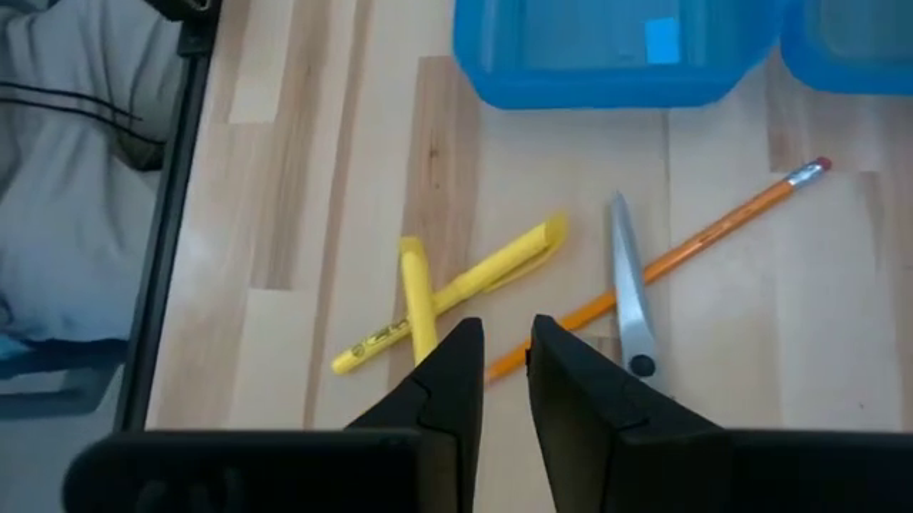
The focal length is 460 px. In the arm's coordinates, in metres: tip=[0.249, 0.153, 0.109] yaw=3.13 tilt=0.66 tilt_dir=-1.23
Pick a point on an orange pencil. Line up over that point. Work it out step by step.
Orange pencil: pixel (713, 227)
Spot straight below the gripper: (548, 357)
Error right in the picture: about 0.077 m
Error up in the picture: about 0.057 m
Picture right, in the arm's axes = (cos(yaw), sin(yaw)) = (cos(3.13), sin(3.13)) = (-1.000, 0.012)
Picture up, in the arm's axes = (-sin(yaw), cos(yaw)) = (-0.012, -1.000)
Move = error right * picture right + error up * picture up = 0.077 * (-1.000, 0.012) + 0.057 * (-0.012, -1.000) = (-0.078, -0.056) m
Goal = tip + move = (0.249, 0.153) + (-0.078, -0.056) = (0.171, 0.097) m
Length of the move = sqrt((-0.078)^2 + (-0.056)^2) = 0.096 m
Lined up to begin with (within 0.02 m)? 0.096 >= 0.02, so no
